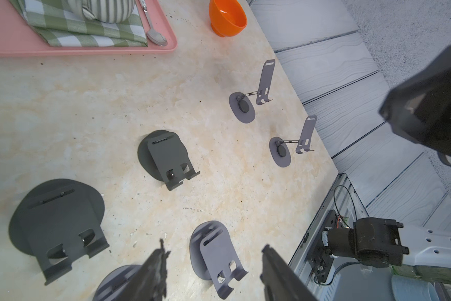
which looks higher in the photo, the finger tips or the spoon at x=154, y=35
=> The spoon at x=154, y=35.
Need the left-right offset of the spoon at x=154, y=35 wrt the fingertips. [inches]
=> 4.3in left.
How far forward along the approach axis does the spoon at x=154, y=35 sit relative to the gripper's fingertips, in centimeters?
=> Approximately 35.1cm.
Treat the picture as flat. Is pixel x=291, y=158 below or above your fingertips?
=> Above.
